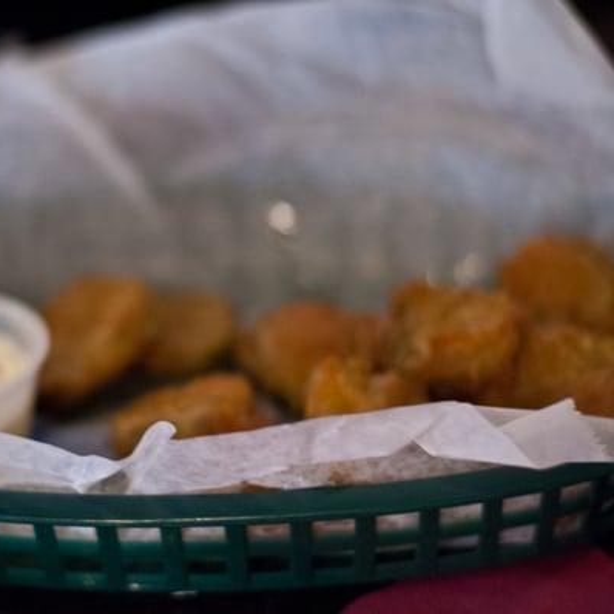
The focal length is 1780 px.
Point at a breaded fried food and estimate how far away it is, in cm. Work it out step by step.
Pixel: (188, 411)
Edges: (110, 426), (253, 397)
Span in the image = √((253 − 110)² + (426 − 397)²) = 146 px
Actual span ≈ 3.7 cm
Depth = focal length × actual span / span in the image = 1780 × 3.7 / 146 = 45.1 cm
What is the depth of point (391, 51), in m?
0.50
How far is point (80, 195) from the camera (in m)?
0.54
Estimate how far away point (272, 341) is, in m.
0.48
